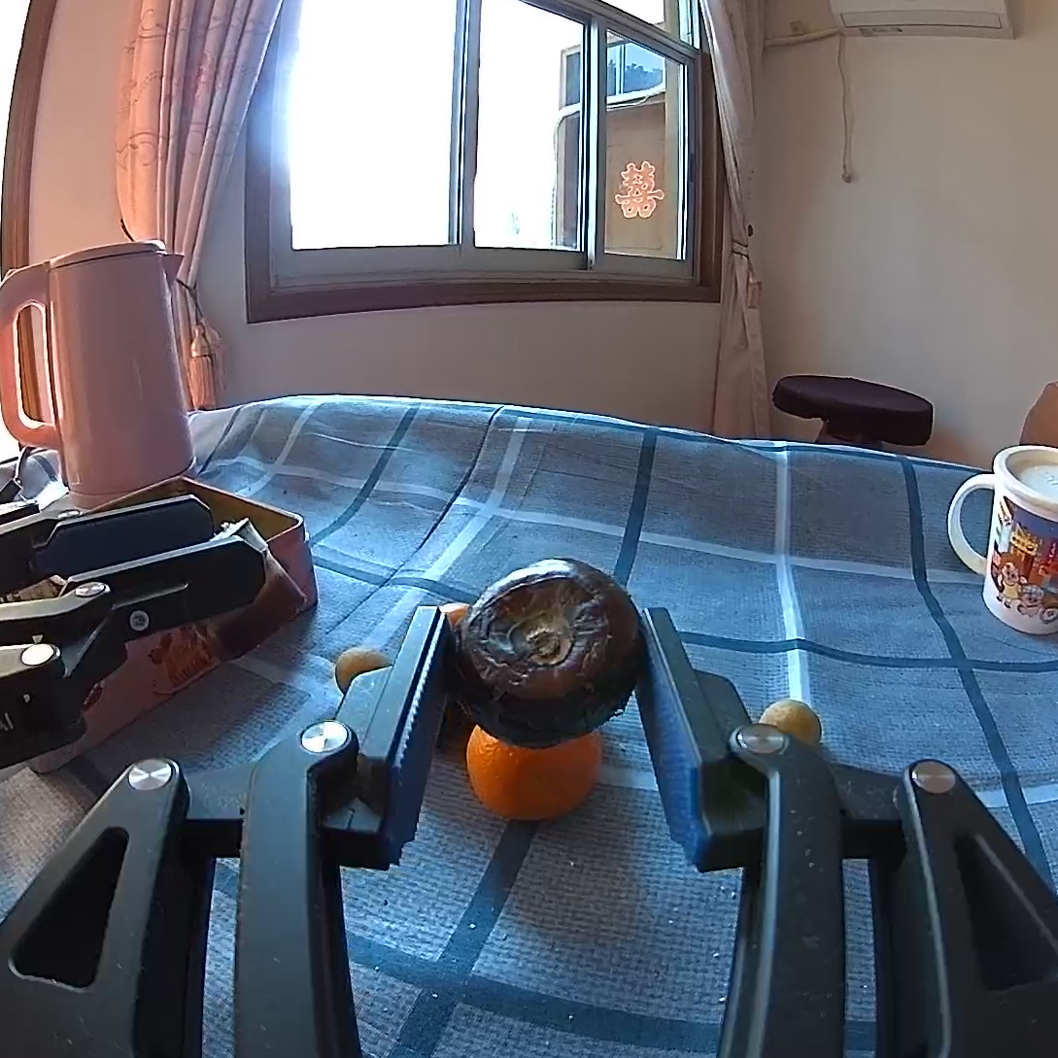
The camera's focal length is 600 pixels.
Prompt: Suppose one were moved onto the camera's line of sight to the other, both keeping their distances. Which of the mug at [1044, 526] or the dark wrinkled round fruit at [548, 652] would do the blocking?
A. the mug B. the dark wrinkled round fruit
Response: B

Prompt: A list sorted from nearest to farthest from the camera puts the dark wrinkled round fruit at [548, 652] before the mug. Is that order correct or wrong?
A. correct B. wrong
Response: A

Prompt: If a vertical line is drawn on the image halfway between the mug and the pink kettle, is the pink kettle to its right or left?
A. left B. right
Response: A

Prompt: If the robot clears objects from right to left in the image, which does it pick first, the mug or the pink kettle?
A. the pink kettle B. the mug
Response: B

